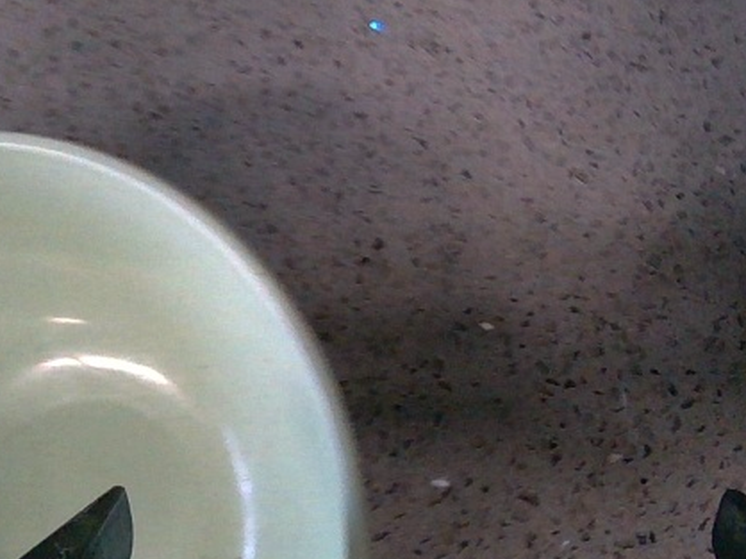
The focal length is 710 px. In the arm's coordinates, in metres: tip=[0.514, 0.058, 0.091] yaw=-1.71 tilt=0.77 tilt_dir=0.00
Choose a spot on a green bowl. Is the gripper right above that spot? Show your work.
Green bowl: at (20, 331)
Where the gripper would land: (416, 511)
Gap right in the image ≈ -0.078 m
Gap up in the image ≈ 0.033 m
Image right, in the arm's axes = (cos(yaw), sin(yaw)) = (cos(-1.71), sin(-1.71)) = (-0.139, -0.990)
Image up, in the arm's axes = (-sin(yaw), cos(yaw)) = (0.990, -0.139)
Move = gap right · image right + gap up · image up = -0.078 · (-0.139, -0.990) + 0.033 · (0.990, -0.139) = (0.044, 0.073) m
Goal = tip + move = (0.514, 0.058) + (0.044, 0.073) = (0.558, 0.131) m
Length of the move = √(0.044² + 0.073²) = 0.085 m
Lined up (within 0.02 m)? 0.085 ≥ 0.02, so no
